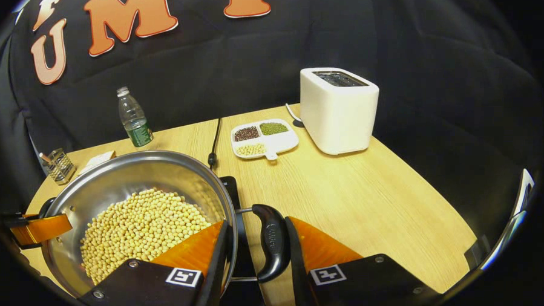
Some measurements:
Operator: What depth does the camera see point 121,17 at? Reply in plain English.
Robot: Close to 32.7 centimeters.
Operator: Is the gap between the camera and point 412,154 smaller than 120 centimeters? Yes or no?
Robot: yes
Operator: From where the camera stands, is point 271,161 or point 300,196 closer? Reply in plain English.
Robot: Point 300,196.
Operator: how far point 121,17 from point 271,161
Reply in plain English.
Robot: My estimate is 72.4 centimeters.
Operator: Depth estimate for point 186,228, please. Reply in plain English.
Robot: I'd say 19.8 centimeters.
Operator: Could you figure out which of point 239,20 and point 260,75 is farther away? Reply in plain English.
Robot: It would be point 260,75.
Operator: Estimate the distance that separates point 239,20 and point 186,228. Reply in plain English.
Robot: Roughly 65.3 centimeters in a straight line.
